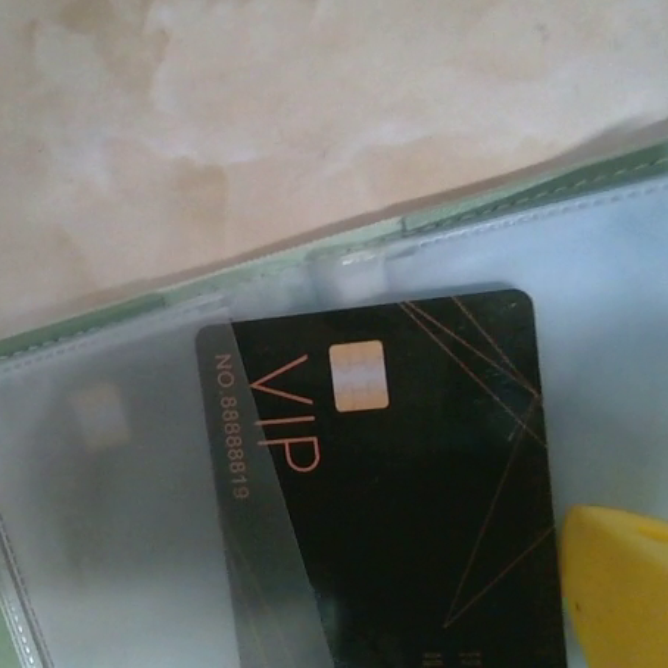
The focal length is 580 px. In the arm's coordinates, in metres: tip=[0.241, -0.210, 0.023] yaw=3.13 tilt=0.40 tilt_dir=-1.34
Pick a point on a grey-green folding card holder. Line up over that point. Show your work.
Grey-green folding card holder: pixel (624, 247)
Spot straight below the gripper: (271, 519)
Gap right in the picture ≈ 0.055 m
Gap up in the picture ≈ 0.046 m
Picture right, in the arm's axes = (cos(yaw), sin(yaw)) = (cos(3.13), sin(3.13)) = (-1.000, 0.012)
Picture up, in the arm's axes = (-sin(yaw), cos(yaw)) = (-0.012, -1.000)
Move = gap right * picture right + gap up * picture up = 0.055 * (-1.000, 0.012) + 0.046 * (-0.012, -1.000) = (-0.056, -0.045) m
Target = tip + move = (0.241, -0.210) + (-0.056, -0.045) = (0.185, -0.255) m
Distance to move = sqrt((-0.056)^2 + (-0.045)^2) = 0.072 m
Already lined up (within 0.02 m)? 0.072 >= 0.02, so no
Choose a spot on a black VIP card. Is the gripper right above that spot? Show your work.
Black VIP card: pixel (377, 433)
Spot straight below the gripper: (271, 519)
Gap right in the picture ≈ 0.018 m
Gap up in the picture ≈ 0.015 m
Picture right, in the arm's axes = (cos(yaw), sin(yaw)) = (cos(3.13), sin(3.13)) = (-1.000, 0.012)
Picture up, in the arm's axes = (-sin(yaw), cos(yaw)) = (-0.012, -1.000)
Move = gap right * picture right + gap up * picture up = 0.018 * (-1.000, 0.012) + 0.015 * (-0.012, -1.000) = (-0.018, -0.015) m
Target = tip + move = (0.241, -0.210) + (-0.018, -0.015) = (0.223, -0.225) m
Distance to move = sqrt((-0.018)^2 + (-0.015)^2) = 0.023 m
Lined up (within 0.02 m)? 0.023 >= 0.02, so no
